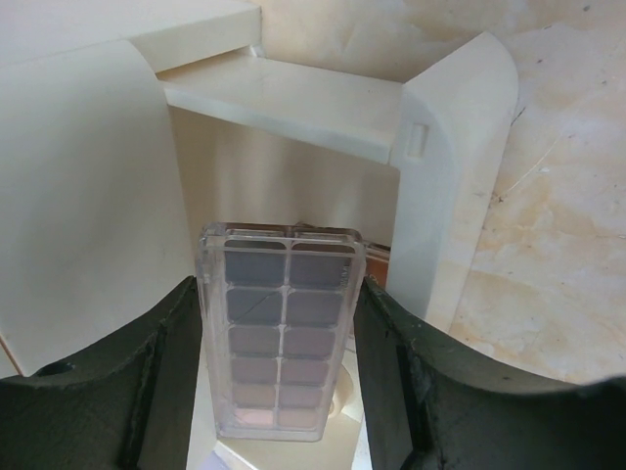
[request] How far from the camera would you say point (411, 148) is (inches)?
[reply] 4.1
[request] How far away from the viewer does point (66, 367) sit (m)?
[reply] 0.071
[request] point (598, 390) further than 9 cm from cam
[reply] No.
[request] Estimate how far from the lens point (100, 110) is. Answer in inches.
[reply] 5.0
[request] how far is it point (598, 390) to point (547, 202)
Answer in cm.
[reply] 14.5
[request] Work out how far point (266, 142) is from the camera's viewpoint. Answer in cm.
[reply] 21.8
